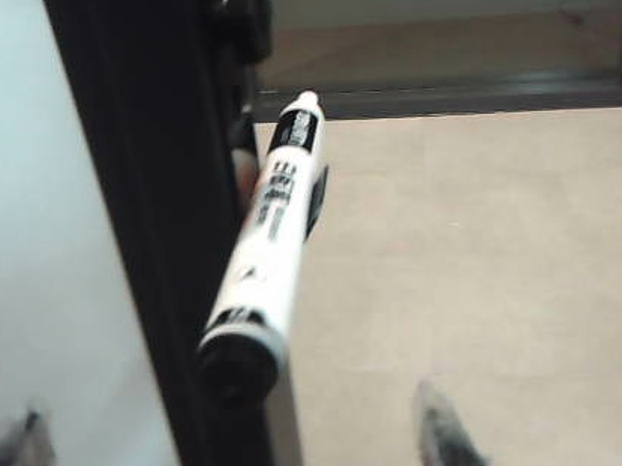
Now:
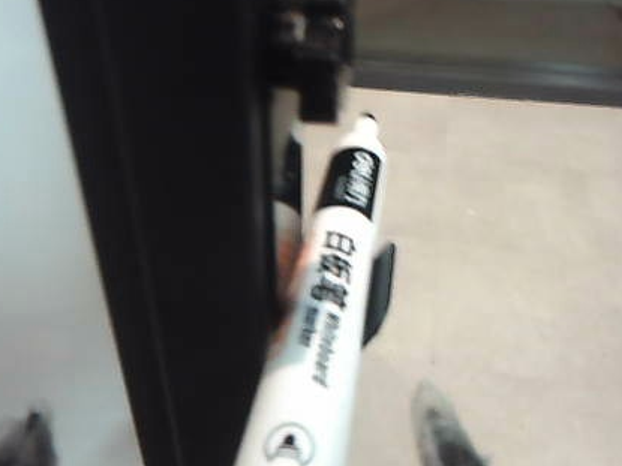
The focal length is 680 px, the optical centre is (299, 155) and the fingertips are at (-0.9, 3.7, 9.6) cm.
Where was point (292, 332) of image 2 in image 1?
[251, 220]
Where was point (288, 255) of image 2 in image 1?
[247, 182]
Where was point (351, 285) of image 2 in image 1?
[293, 193]
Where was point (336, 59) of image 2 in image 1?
[252, 12]
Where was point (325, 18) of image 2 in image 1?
out of view
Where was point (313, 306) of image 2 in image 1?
[266, 205]
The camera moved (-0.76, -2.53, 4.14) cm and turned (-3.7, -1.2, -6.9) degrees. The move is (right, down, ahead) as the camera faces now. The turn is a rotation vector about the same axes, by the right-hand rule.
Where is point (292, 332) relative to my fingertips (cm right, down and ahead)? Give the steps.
Same point in image 1: (251, 220)
Lens distortion: small
Corrected for the turn = (251, 220) rotated by (3.7, 1.2, 6.9) degrees = (261, 171)
Parallax in y = 171 - 332 = -161 px
Pixels from centre = 171 - 155 = 16 px
Depth = (focal length * move down - pixels from centre * move ahead) / parallax = (680 * (-2.53) - 16 * 4.14) / (-161) = (-1720.4 - 66.24) / (-161) = -1786.64 / (-161) = 11.1 cm
Right of the camera = (x - centre x) * depth / focal length = (292 - 299) * 11.1 / 680 = -0.1 cm
Down from the camera = (y - centre y) * depth / focal length = (332 - 155) * 11.1 / 680 = 2.9 cm
Offset = (right, down, depth) - fingertips = (-0.1, 2.9, 11.1) - (-0.9, 3.7, 9.6) = (0.8, -0.8, 1.5) cm
Between the fingers? no
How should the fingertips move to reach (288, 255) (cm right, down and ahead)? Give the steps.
Same point in image 1: (247, 182)
Lens distortion: small
Corrected for the turn = (247, 182) rotated by (3.7, 1.2, 6.9) degrees = (261, 133)
Parallax in y = 133 - 255 = -122 px
Pixels from centre = 133 - 155 = -22 px
Depth = (focal length * move down - pixels from centre * move ahead) / parallax = (680 * (-2.53) - (-22) * 4.14) / (-122) = (-1720.4 - (-91.08)) / (-122) = -1629.32 / (-122) = 13.4 cm
Right of the camera = (x - centre x) * depth / focal length = (288 - 299) * 13.4 / 680 = -0.2 cm
Down from the camera = (y - centre y) * depth / focal length = (255 - 155) * 13.4 / 680 = 2.0 cm
Offset = (right, down, depth) - fingertips = (-0.2, 2.0, 13.4) - (-0.9, 3.7, 9.6) = (0.7, -1.7, 3.8) cm
Between the fingers? no
